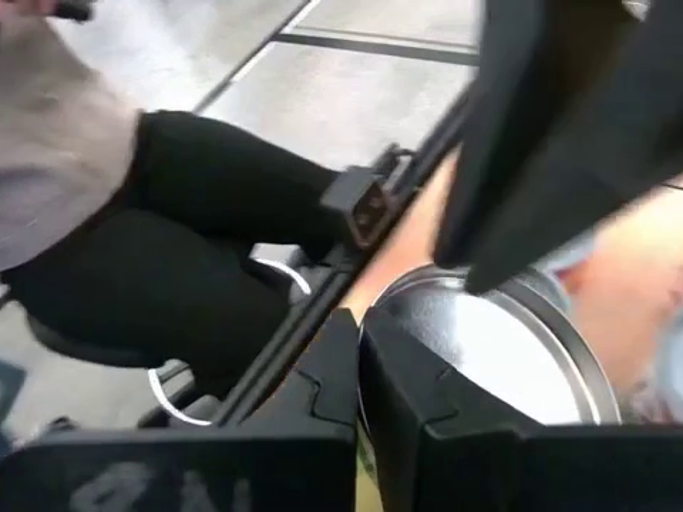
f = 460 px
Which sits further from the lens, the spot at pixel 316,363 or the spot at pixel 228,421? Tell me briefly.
Looks like the spot at pixel 228,421.
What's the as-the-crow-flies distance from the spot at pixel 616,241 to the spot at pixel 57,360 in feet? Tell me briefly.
About 5.3 feet apart.
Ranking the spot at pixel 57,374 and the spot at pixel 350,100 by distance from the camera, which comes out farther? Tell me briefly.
I'd go with the spot at pixel 350,100.
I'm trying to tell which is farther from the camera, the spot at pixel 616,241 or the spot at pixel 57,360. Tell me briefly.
The spot at pixel 57,360 lies farther out.
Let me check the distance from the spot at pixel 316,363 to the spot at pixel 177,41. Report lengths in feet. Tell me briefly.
My estimate is 9.1 feet.
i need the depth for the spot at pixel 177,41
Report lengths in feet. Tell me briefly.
Approximately 8.0 feet.
